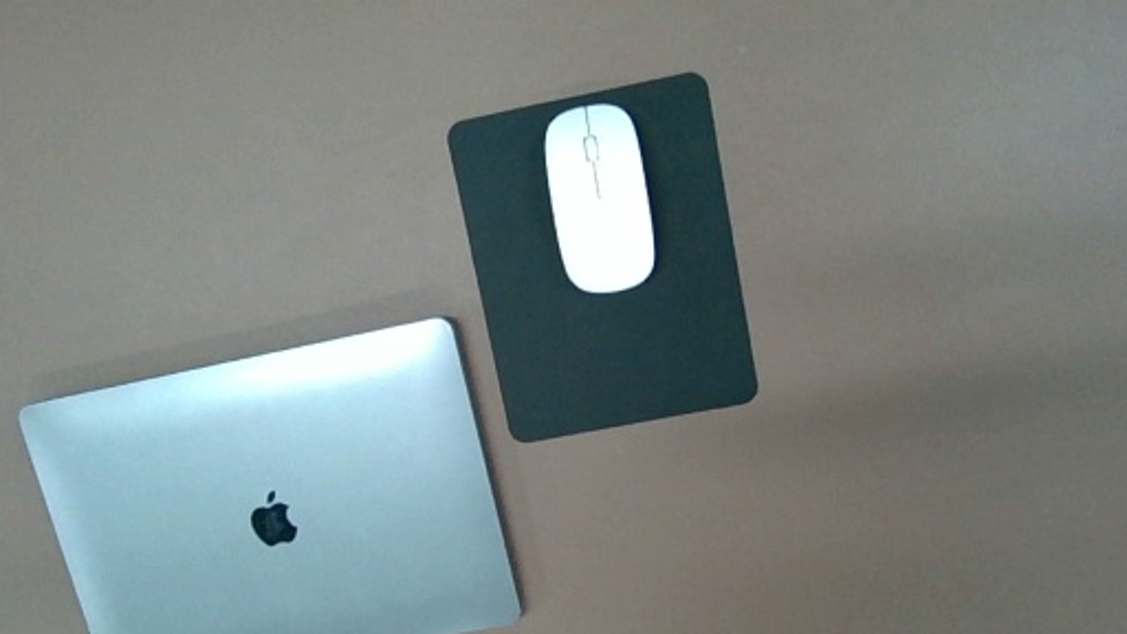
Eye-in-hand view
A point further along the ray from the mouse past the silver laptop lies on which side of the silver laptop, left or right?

Left

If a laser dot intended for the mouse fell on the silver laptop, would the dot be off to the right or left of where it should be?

Left

